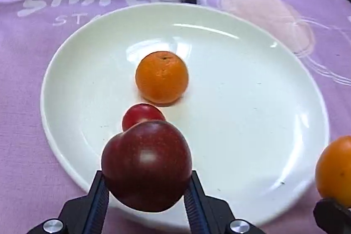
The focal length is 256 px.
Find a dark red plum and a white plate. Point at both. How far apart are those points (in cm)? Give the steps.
Dark red plum: pixel (146, 165), depth ≈ 9.6 cm
White plate: pixel (253, 125), depth ≈ 21.6 cm
Gap across the image ≈ 9.8 cm
Depth gap = 21.6 − 9.6 = 12.0 cm
Total distance = √(gap across the image² + depth gap²) = √(9.8² + 12.0²) = 15.5 cm
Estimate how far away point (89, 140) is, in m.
0.196
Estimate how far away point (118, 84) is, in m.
0.235
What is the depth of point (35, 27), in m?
0.288
